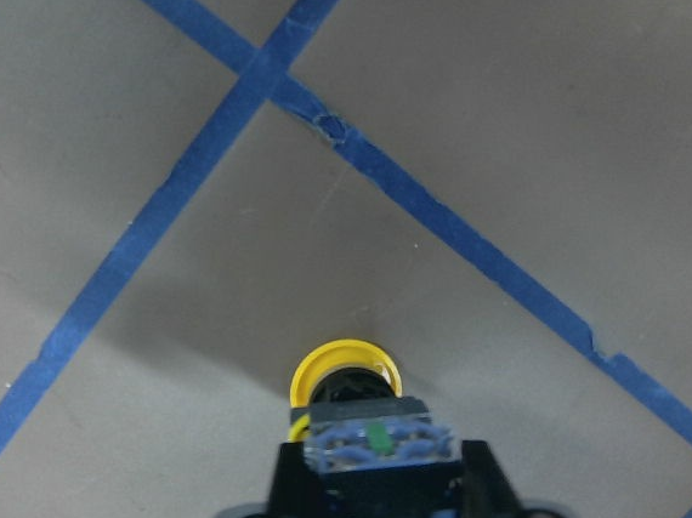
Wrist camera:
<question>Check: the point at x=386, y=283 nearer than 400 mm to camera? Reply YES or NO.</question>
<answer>YES</answer>
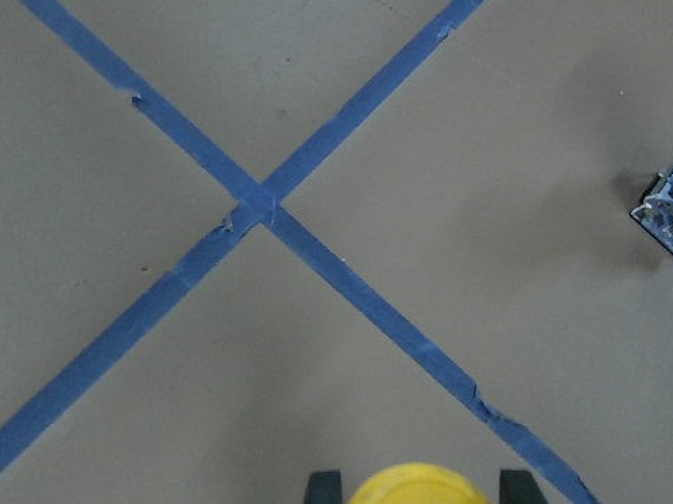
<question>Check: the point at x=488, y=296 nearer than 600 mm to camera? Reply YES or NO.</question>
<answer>YES</answer>
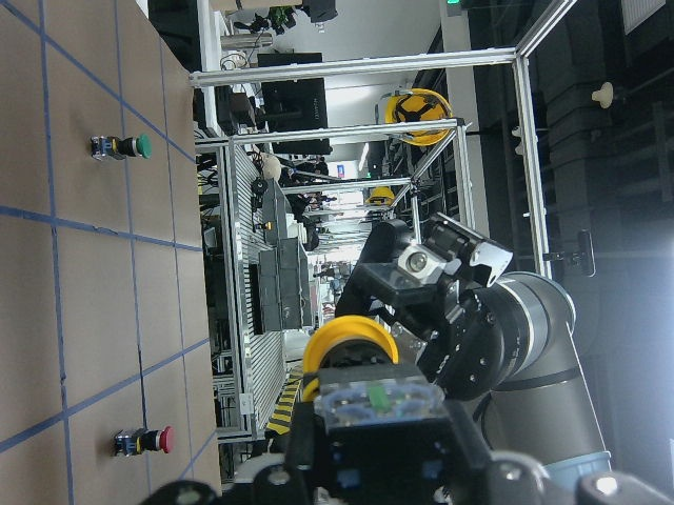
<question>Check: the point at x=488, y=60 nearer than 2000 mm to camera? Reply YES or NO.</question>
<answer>YES</answer>
